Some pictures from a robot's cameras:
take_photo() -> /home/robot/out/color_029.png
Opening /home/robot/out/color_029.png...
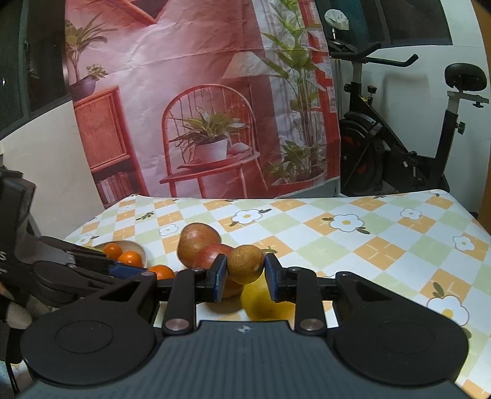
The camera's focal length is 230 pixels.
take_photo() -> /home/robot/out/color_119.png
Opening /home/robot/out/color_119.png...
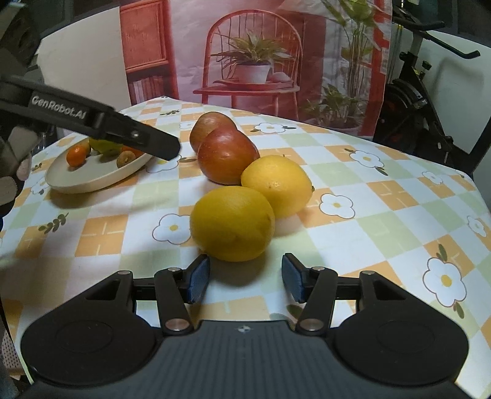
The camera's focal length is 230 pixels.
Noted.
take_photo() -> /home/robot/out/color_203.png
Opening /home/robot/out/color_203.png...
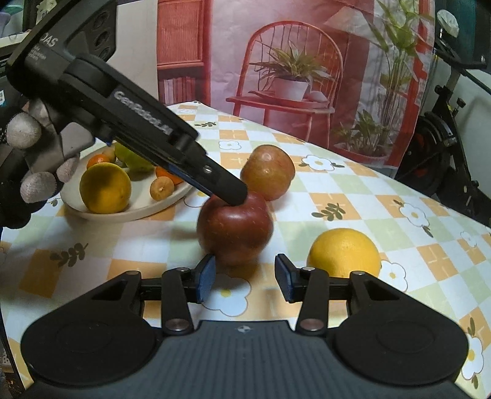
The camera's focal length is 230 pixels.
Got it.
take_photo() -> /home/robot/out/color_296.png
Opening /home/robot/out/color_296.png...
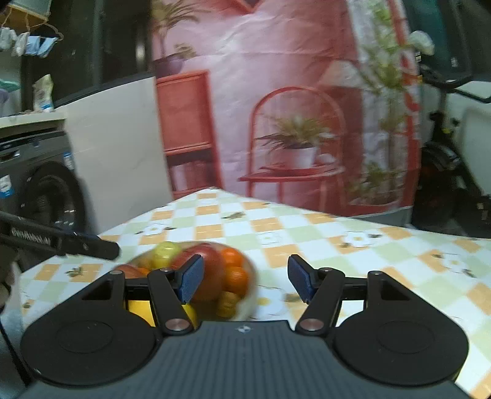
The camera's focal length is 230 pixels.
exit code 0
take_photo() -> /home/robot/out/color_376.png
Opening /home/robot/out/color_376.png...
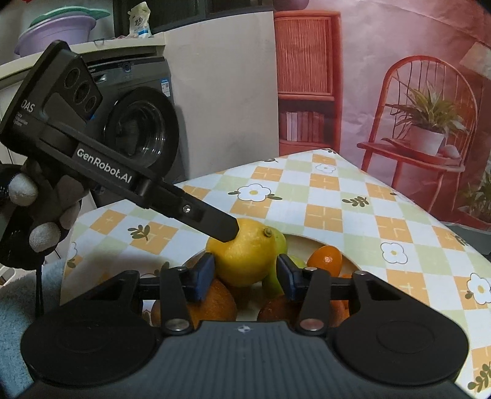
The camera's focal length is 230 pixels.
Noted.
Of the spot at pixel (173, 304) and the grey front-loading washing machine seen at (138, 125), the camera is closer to the spot at pixel (173, 304).
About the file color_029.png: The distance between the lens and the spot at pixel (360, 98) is 1.03 meters.
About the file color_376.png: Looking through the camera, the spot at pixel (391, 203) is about 0.33 meters away.
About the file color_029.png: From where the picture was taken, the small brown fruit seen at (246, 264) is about 0.13 meters away.
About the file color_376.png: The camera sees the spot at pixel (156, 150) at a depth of 1.10 meters.
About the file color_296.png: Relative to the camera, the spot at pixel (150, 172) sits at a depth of 1.14 meters.
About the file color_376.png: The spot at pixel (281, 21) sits 0.54 meters from the camera.
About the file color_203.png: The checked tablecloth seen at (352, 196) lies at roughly 0.29 meters from the camera.
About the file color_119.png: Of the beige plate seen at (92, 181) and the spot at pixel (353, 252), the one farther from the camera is the beige plate seen at (92, 181).
